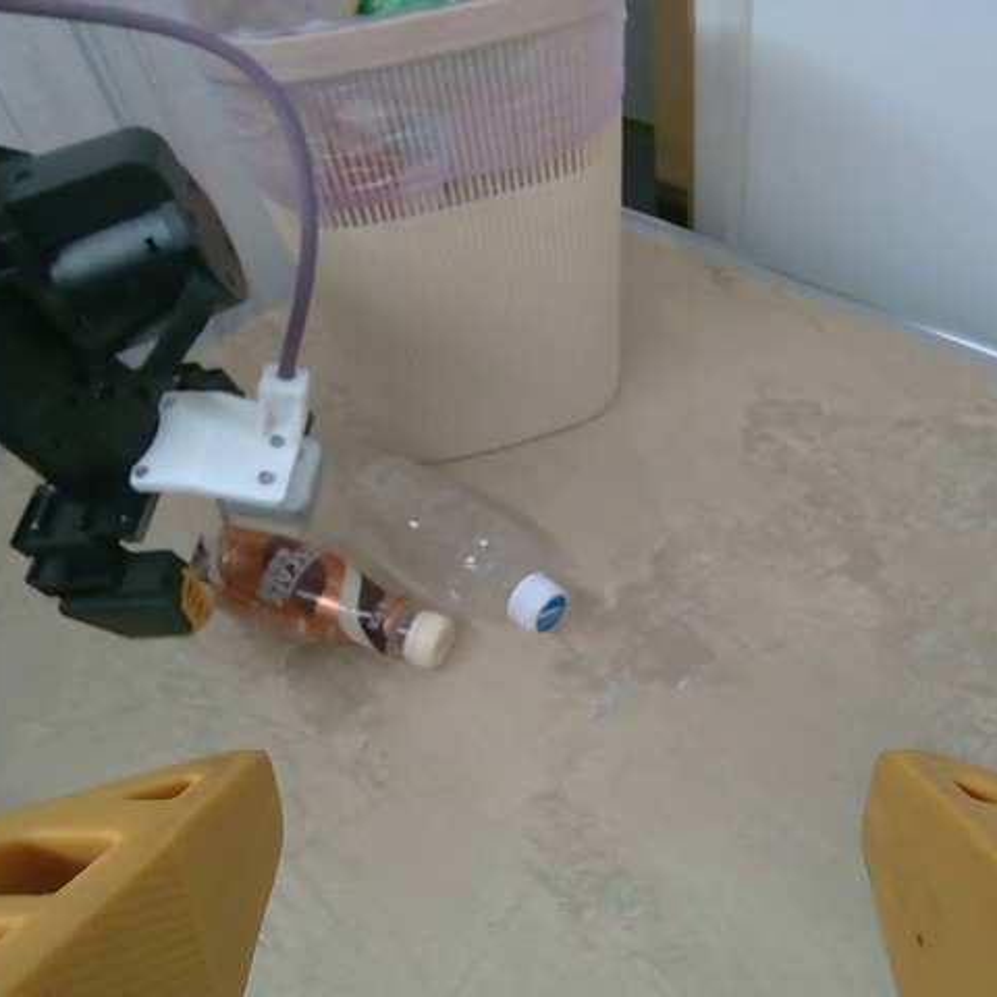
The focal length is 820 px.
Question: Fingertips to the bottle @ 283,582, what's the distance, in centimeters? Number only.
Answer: 41.5

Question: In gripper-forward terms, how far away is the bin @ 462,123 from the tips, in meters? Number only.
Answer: 0.401

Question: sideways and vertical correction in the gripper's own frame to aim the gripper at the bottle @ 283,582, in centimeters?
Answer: left: 16.9, then down: 18.7

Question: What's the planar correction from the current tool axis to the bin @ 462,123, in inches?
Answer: left: 2.4, then up: 2.1

